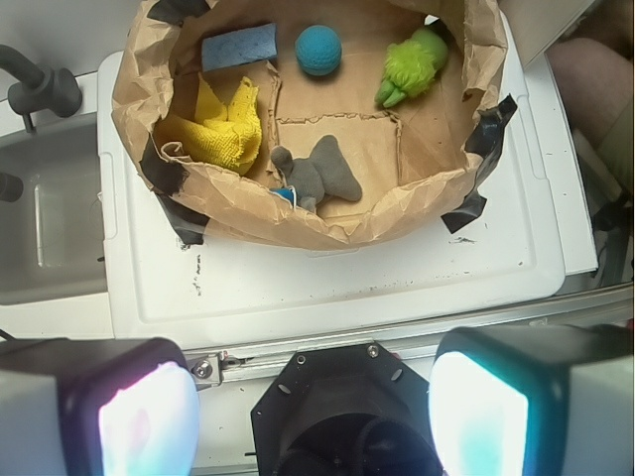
The camera is separated from point [314, 267] by two hundred eighty-two millimetres.
As for point [622, 89] and point [522, 262], the farther away is point [622, 89].
The camera is separated from point [356, 271] by two hundred eighty-one millimetres.
distance from point [314, 267] to point [364, 57] is roughly two hundred two millimetres
From where the picture was taken, point [456, 145] is about two hundred ninety millimetres away.
